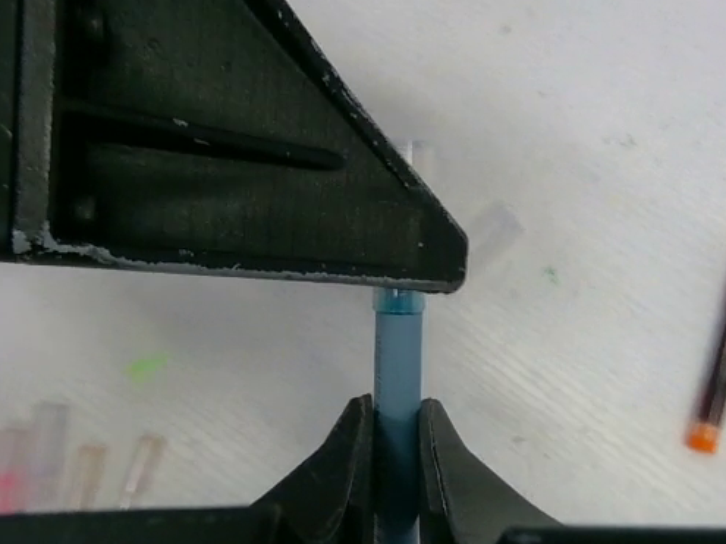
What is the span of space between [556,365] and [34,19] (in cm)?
20.4

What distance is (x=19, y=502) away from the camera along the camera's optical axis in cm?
24.0

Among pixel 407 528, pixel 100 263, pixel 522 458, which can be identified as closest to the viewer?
pixel 100 263

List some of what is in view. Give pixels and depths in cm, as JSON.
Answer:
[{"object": "blue pen", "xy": [399, 351], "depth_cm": 13.2}]

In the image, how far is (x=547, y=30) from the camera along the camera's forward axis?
0.853 ft

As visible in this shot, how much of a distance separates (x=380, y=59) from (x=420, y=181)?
167 millimetres

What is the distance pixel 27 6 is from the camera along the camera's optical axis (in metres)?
0.081

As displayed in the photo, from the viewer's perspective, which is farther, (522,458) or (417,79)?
(417,79)

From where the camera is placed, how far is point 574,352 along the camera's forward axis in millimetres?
229

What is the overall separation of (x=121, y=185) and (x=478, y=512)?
2.92 inches

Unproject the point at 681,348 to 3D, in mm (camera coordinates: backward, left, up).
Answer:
(-225, -130, -31)

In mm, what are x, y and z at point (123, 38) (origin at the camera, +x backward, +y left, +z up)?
(-94, 37, 36)

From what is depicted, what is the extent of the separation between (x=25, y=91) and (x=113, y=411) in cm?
19.2

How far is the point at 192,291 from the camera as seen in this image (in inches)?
9.89

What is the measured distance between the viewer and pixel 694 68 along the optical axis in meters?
0.249

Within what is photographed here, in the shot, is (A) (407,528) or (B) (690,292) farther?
(B) (690,292)

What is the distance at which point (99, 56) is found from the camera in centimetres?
9.2

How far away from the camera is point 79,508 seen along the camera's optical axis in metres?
0.237
